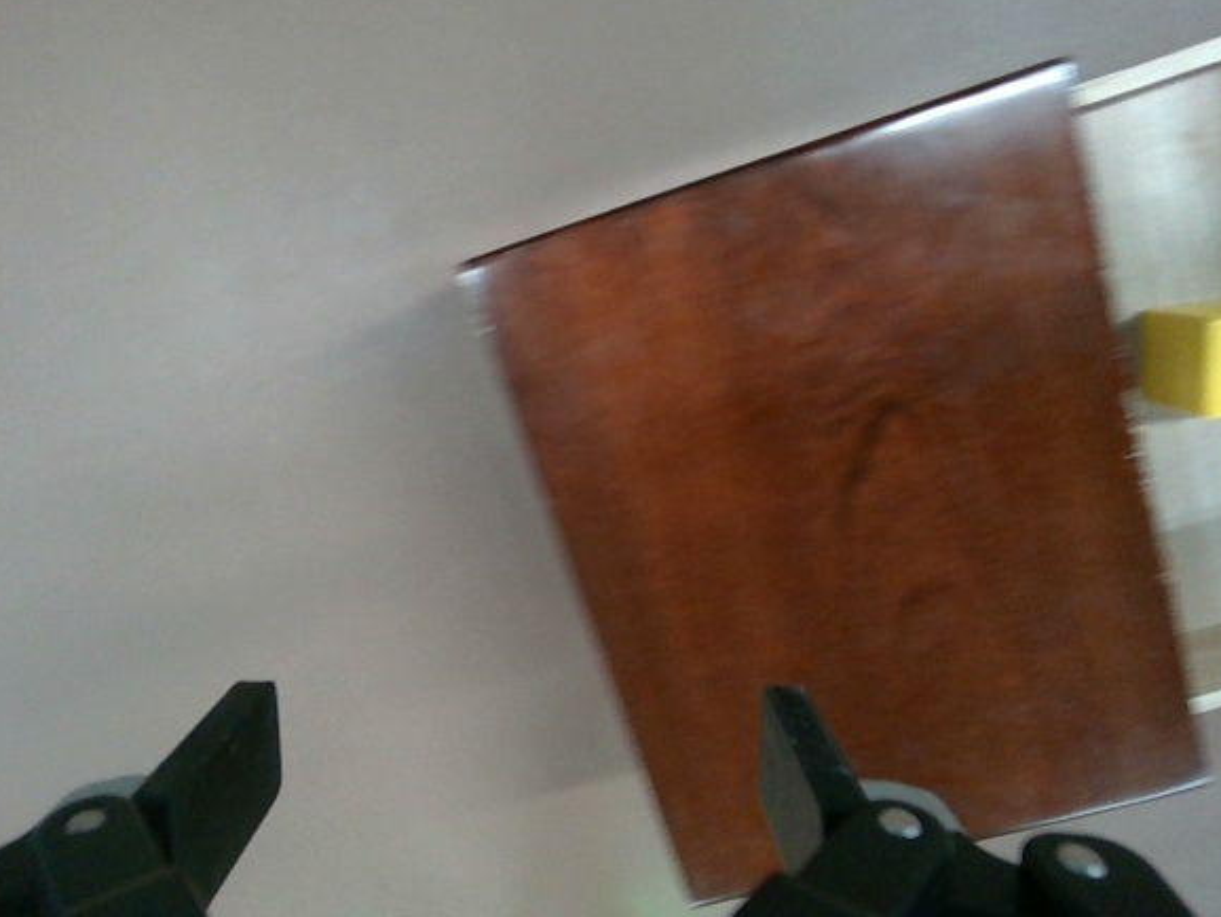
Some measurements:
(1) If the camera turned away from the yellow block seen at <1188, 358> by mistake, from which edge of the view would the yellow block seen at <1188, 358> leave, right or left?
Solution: right
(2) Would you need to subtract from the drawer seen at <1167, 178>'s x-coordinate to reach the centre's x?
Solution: yes
